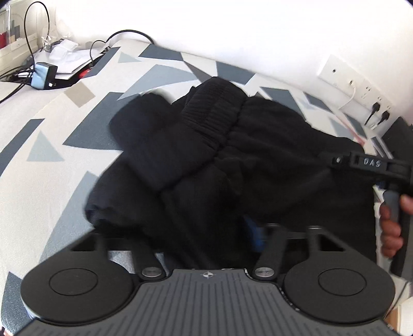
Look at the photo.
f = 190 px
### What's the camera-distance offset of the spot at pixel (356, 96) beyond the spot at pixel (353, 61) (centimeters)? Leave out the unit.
9

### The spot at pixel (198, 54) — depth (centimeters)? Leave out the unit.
45

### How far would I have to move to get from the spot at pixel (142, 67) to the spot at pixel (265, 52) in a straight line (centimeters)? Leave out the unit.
32

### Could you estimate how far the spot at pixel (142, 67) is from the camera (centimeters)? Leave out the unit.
35

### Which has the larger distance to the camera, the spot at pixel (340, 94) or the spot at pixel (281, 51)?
spot at pixel (340, 94)

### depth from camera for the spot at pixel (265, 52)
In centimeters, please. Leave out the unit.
43

